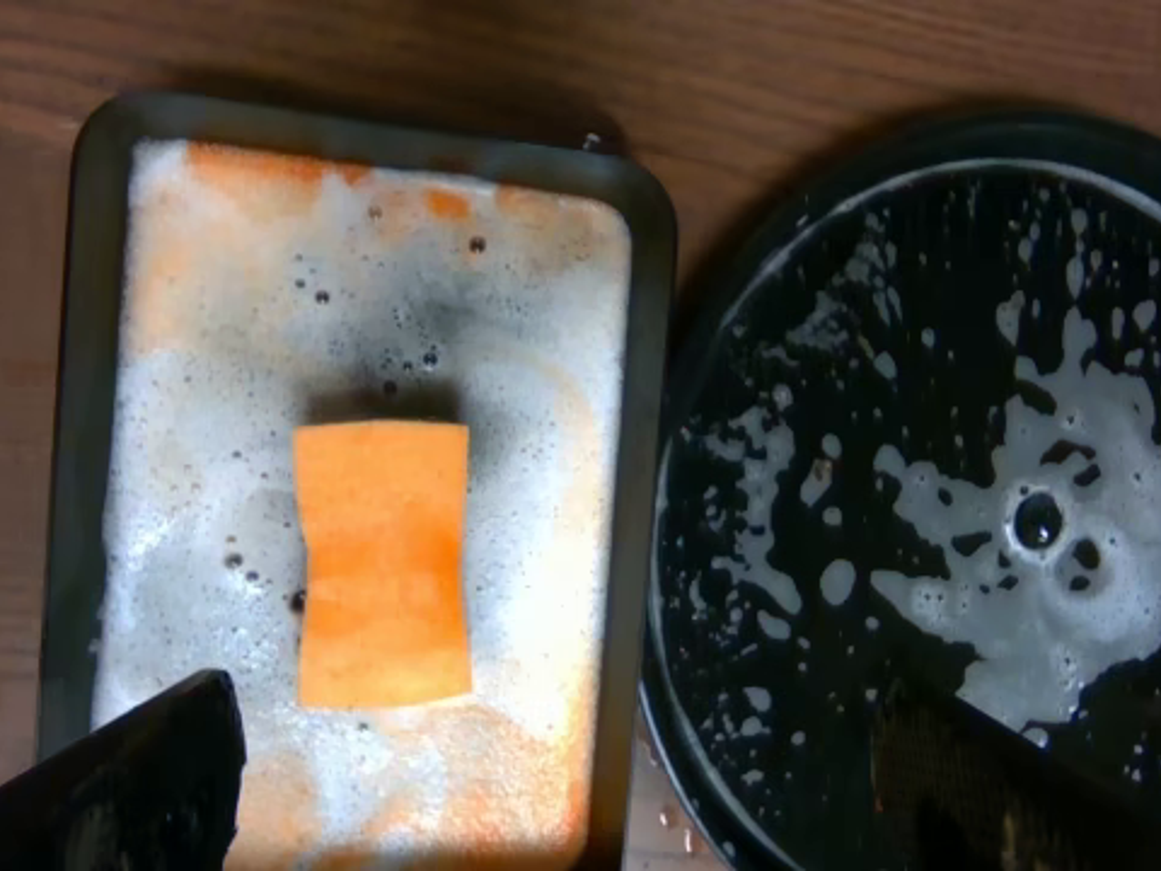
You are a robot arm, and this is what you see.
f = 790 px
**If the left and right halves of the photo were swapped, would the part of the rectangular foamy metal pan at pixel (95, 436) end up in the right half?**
Yes

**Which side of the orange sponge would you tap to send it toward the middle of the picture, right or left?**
Left

